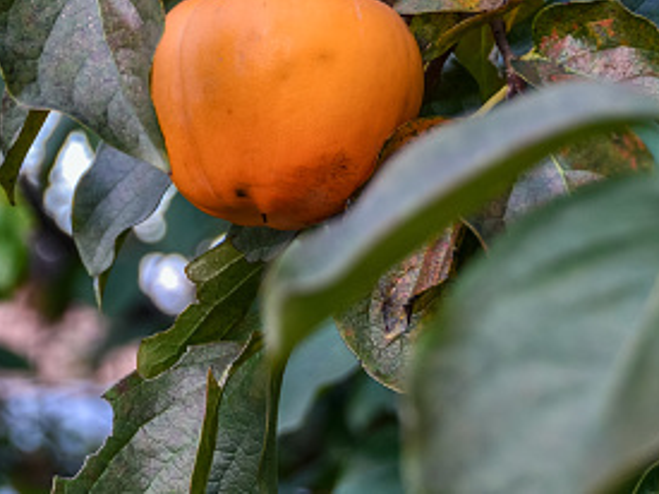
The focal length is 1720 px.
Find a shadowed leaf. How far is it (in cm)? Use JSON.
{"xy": [80, 27], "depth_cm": 45.1}
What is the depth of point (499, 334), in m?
0.314
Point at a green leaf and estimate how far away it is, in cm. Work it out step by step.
Position in the image: (434, 197)
Edges: (262, 308), (621, 87)
Span in the image = √((621 − 262)² + (308 − 87)²) = 422 px
Actual span ≈ 7.7 cm
Distance = focal length × actual span ÷ span in the image = 1720 × 7.7 ÷ 422 = 31.4 cm
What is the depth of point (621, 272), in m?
0.319
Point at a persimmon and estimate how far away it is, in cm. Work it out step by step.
Position in the image: (281, 99)
Edges: (168, 149), (413, 39)
Span in the image = √((413 − 168)² + (149 − 39)²) = 269 px
Actual span ≈ 6.9 cm
Distance = focal length × actual span ÷ span in the image = 1720 × 6.9 ÷ 269 = 44.1 cm
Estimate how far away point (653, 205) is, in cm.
32.7
